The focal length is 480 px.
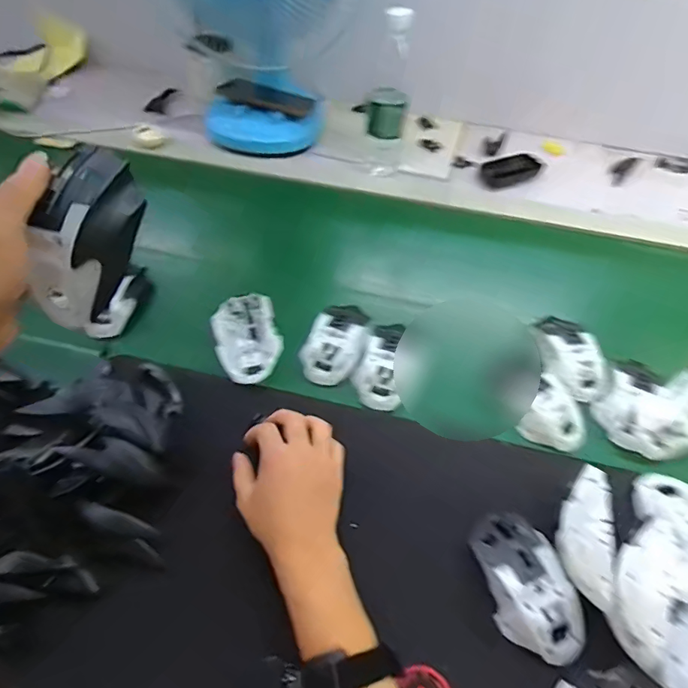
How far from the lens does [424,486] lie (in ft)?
1.751

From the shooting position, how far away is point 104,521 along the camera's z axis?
416 millimetres

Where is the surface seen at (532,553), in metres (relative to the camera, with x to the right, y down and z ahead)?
(0.157, 0.174, 0.396)

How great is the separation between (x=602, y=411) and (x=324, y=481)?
1.041ft

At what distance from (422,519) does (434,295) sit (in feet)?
1.033

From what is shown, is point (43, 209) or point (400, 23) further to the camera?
point (400, 23)

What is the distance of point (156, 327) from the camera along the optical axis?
25.55 inches

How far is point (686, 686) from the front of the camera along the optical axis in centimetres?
32.8

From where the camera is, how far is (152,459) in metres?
0.446

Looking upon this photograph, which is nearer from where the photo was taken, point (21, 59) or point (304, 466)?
point (304, 466)

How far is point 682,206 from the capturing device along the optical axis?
78.5 cm

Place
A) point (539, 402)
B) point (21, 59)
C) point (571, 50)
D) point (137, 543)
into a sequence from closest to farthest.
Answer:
point (137, 543), point (539, 402), point (571, 50), point (21, 59)

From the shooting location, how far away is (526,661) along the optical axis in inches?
19.51

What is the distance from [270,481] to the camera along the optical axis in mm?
405

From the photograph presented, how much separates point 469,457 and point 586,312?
366 mm

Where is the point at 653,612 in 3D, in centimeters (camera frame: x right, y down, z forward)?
(22.9, 19.9, 35.3)

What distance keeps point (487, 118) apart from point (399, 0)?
0.921ft

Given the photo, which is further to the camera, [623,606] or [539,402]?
[539,402]

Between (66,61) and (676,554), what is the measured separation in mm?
1385

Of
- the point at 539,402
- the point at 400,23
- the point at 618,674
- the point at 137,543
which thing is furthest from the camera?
the point at 400,23

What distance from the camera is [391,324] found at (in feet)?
1.883

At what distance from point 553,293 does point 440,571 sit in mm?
445

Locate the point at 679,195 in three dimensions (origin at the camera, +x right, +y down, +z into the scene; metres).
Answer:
(0.563, -0.249, 0.800)
